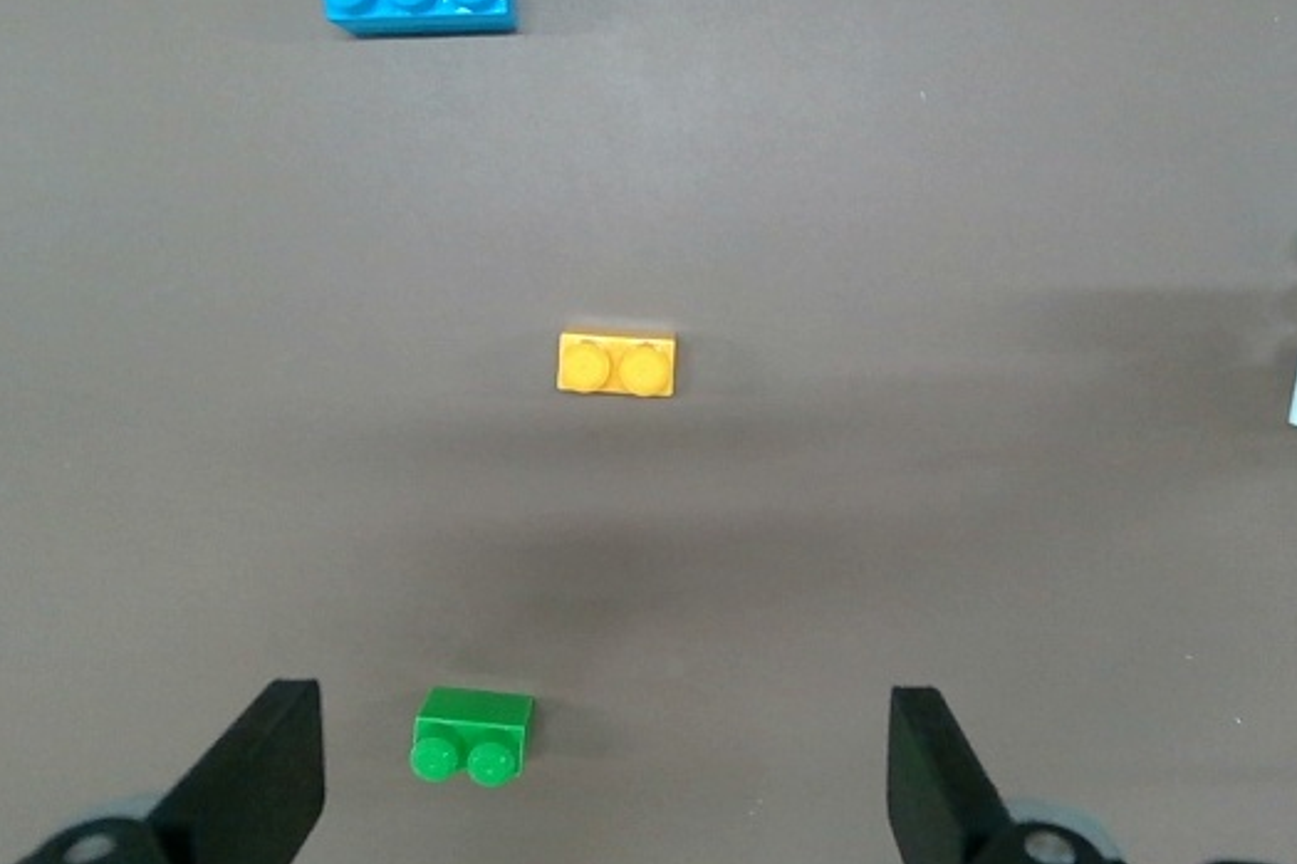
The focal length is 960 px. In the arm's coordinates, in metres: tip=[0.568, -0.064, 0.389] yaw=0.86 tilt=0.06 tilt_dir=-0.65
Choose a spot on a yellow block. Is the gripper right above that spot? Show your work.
Yellow block: at (600, 362)
Going straight down, the gripper lands at: (650, 358)
Offset right in the picture: about -0.026 m
Offset up in the picture: about -0.002 m
Picture right, in the arm's axes = (cos(yaw), sin(yaw)) = (cos(0.86), sin(0.86)) = (0.652, 0.758)
Picture up, in the arm's axes = (-sin(yaw), cos(yaw)) = (-0.758, 0.652)
Move = offset right * picture right + offset up * picture up = -0.026 * (0.652, 0.758) + (-0.002) * (-0.758, 0.652) = (-0.015, -0.021) m
Goal = tip + move = (0.568, -0.064) + (-0.015, -0.021) = (0.553, -0.085) m
Length of the move = sqrt((-0.015)^2 + (-0.021)^2) = 0.026 m
Lined up (within 0.02 m)? 0.026 >= 0.02, so no
